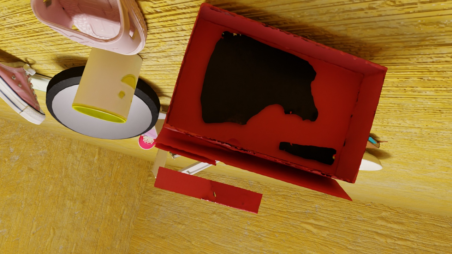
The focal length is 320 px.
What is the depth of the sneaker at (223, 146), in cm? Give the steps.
Opposite edges: (188, 137), (256, 154)
Physical size across the view ≈ 19.7 cm
Size in pixels = √((256 − 188)² + (154 − 137)²) = 70 px
Depth = focal length × physical size / size in pixels = 320 × 19.7 / 70 = 90.1 cm
